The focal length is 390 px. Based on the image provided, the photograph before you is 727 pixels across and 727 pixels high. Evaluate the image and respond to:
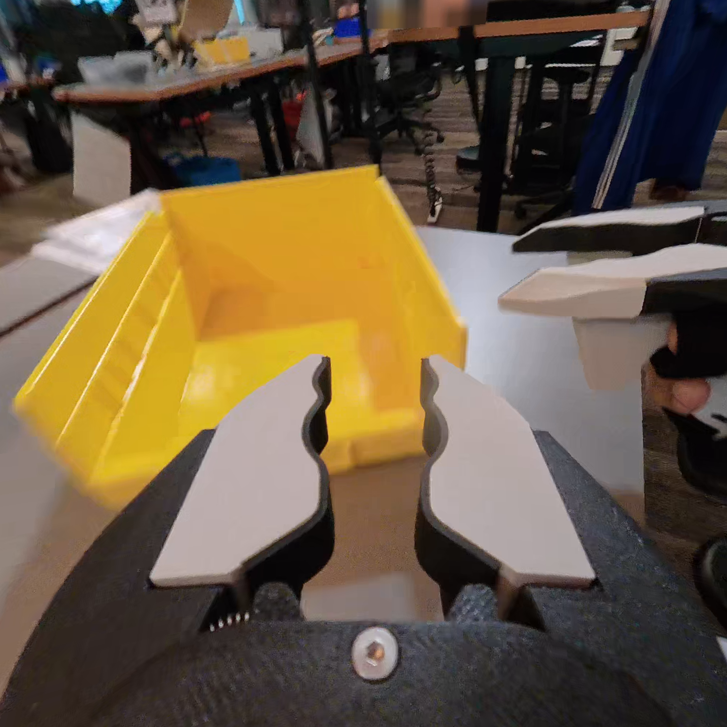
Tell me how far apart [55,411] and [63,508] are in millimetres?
99

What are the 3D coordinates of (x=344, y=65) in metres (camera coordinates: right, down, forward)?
(-0.149, -2.419, 3.370)

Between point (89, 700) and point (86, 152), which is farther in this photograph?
point (86, 152)

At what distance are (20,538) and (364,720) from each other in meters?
0.30

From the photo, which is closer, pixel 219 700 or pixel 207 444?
pixel 219 700

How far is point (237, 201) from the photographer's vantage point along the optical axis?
0.39 metres

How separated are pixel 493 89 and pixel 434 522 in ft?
5.49

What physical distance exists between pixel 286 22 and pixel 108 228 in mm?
679

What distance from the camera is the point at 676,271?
0.14 meters

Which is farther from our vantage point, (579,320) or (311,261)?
(311,261)

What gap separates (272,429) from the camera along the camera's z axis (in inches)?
3.68

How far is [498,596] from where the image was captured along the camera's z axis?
6.1 cm

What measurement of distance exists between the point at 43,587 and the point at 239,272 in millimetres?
314

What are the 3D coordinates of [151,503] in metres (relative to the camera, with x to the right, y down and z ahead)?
(-0.040, 0.027, 0.076)

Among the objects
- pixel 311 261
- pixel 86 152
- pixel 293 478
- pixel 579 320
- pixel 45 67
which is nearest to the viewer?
pixel 293 478

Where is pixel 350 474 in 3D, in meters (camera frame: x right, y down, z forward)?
(-0.009, 0.074, 0.254)

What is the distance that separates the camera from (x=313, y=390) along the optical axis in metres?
0.11

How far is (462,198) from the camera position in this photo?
8.207ft

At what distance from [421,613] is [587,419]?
173 mm

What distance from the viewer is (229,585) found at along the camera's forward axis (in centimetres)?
6.1

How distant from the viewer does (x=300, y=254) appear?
0.43 metres

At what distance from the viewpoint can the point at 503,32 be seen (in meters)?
1.20

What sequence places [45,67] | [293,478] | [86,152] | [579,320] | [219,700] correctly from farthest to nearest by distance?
1. [45,67]
2. [86,152]
3. [579,320]
4. [293,478]
5. [219,700]
